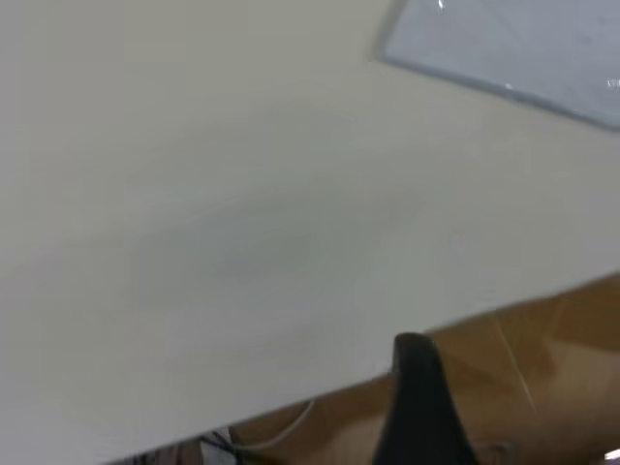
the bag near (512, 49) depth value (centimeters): 55.8
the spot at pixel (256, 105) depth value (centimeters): 54.8
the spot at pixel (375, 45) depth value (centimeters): 56.8
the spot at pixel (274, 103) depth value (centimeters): 54.8
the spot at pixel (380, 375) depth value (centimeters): 46.2
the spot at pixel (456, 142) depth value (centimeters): 53.0
